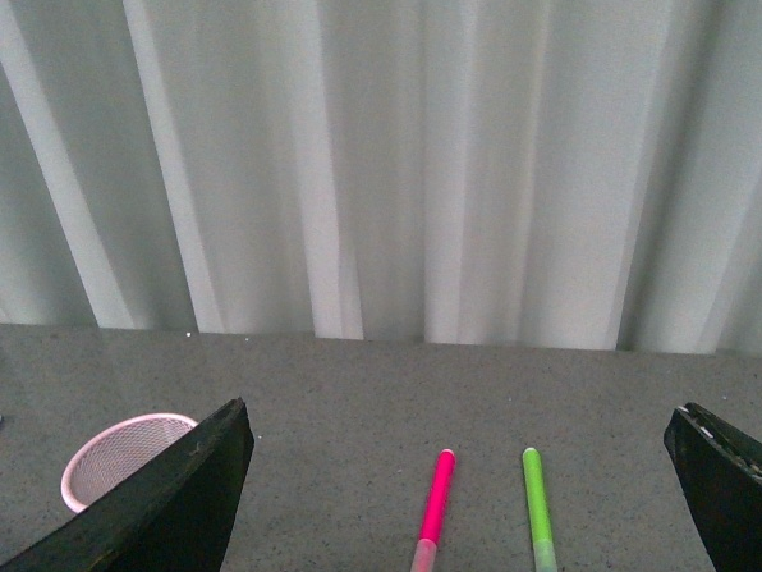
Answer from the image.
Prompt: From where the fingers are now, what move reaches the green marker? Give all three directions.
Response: 0.101 m right, then 0.282 m down, then 0.243 m forward

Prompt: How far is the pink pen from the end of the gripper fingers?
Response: 0.344 m

